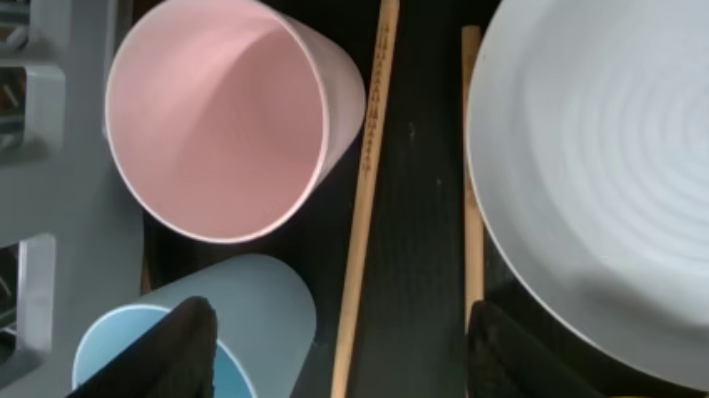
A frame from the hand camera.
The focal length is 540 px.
- forward reach from fingertips to the cup near (234, 87) (cm): 13.8
- gripper lateral delta to the cup near (234, 87) (cm; count left as positive): 4.3
